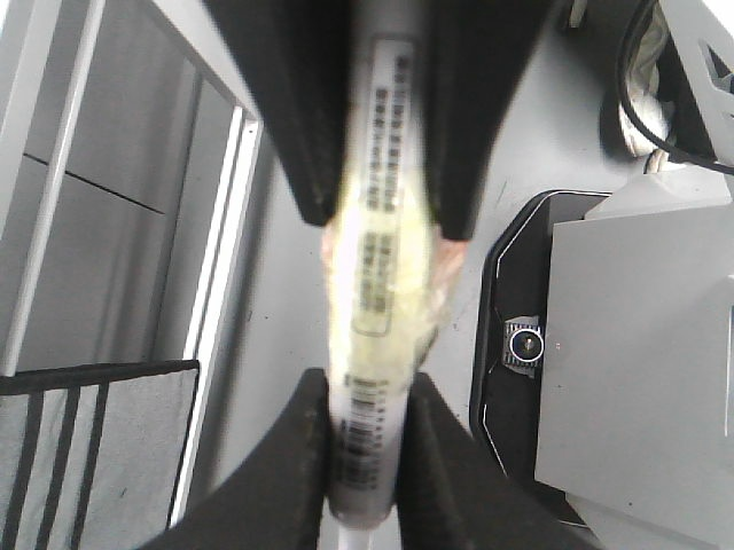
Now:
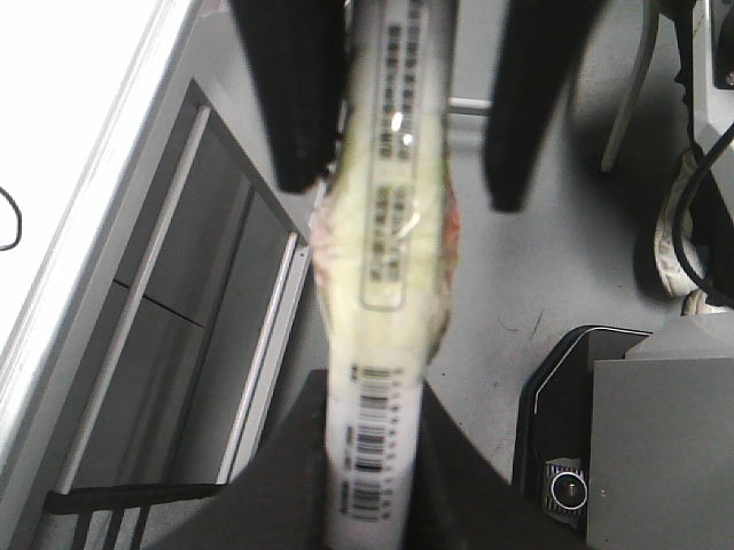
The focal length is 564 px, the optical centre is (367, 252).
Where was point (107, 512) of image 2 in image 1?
[61, 391]
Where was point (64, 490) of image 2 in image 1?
[8, 372]
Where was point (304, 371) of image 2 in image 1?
[272, 252]
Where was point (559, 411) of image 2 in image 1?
[519, 274]
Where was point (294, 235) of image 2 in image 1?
[239, 109]
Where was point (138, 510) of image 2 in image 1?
[96, 387]
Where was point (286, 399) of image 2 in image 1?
[256, 280]
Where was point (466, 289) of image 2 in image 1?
hidden
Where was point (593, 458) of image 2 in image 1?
[550, 315]
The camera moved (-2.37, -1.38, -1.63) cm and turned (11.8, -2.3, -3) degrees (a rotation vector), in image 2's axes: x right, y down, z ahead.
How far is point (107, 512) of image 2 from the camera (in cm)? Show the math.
Match in image 1: (61, 391)
Lens distortion: small
With the camera's turn undone = (61, 391) rotated by (-11.8, 2.3, 3) degrees = (59, 501)
Parallax in x = 59 - 107 = -48 px
Pixels from centre = 59 - 367 = -308 px
Depth = (focal length * move right - pixels from centre * move ahead) / parallax = (564 * (-2.37) - (-308) * (-1.63)) / (-48) = (-1336.68 - 502.04) / (-48) = -1838.72 / (-48) = 38.3 cm
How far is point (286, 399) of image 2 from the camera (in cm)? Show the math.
Match in image 1: (256, 280)
Lens distortion: small
With the camera's turn undone = (256, 280) rotated by (-11.8, 2.3, 3) degrees = (272, 393)
Parallax in x = 272 - 286 = -14 px
Pixels from centre = 272 - 367 = -95 px
Depth = (focal length * move right - pixels from centre * move ahead) / parallax = (564 * (-2.37) - (-95) * (-1.63)) / (-14) = (-1336.68 - 154.85) / (-14) = -1491.53 / (-14) = 106.5 cm
